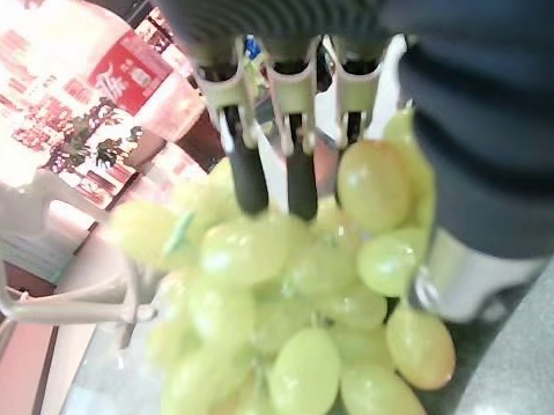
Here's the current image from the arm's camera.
- How much farther from the camera is the spot at pixel <243, 117> than the spot at pixel <399, 72>?
- approximately 5.7 centimeters
- does the spot at pixel <75, 194> sit further than 50 centimeters away from the lens
Yes or no?
- no
- What is the depth value of the spot at pixel <177, 334>?
- approximately 12.8 centimeters
- What's the depth of the spot at pixel <189, 185> in this frame?
- approximately 15.3 centimeters
